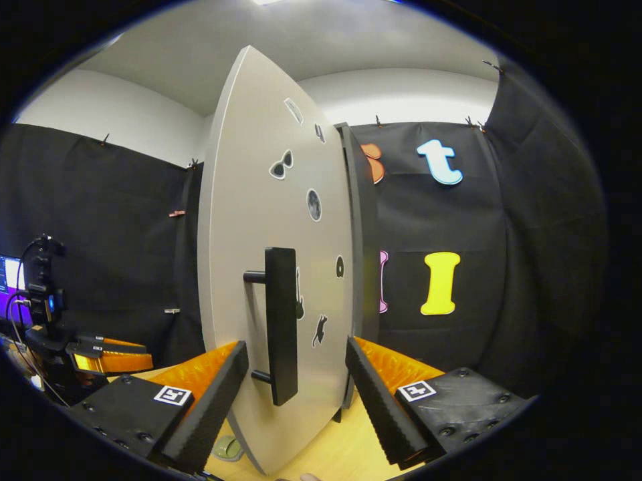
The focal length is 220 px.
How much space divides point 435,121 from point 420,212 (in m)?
0.593

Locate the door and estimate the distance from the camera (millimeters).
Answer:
(263, 200), 166 millimeters

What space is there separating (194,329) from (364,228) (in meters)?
1.085

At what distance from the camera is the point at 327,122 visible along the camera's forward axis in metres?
0.377

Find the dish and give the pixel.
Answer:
(228, 447)

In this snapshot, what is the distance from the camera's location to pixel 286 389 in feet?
0.390

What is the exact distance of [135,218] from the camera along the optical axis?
0.764 m

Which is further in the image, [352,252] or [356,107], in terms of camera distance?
[356,107]

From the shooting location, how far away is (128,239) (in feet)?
2.334

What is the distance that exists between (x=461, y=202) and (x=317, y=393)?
91.0cm

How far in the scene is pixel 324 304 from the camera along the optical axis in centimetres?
27.6

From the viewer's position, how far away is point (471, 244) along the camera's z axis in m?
0.735

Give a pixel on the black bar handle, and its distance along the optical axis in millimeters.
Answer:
(281, 321), 121 millimeters

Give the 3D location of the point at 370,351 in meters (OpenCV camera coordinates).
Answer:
(0.034, 0.079, 0.117)

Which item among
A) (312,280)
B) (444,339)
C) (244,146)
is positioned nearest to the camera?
(244,146)

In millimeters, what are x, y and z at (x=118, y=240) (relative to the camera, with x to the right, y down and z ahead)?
(-933, -7, 657)

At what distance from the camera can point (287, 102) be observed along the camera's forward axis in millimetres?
228

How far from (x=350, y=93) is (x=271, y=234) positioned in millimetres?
1320

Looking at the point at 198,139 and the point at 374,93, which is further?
the point at 198,139

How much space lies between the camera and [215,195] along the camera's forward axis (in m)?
0.116
